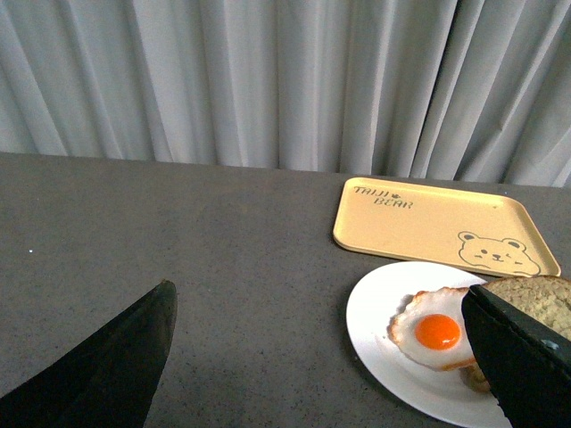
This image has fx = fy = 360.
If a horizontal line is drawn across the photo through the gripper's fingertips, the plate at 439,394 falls below it.
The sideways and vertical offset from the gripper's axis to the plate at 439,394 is 133mm to the right and 232mm down.
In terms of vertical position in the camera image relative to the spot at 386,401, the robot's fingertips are further up.
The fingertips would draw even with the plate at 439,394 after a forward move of 122mm.
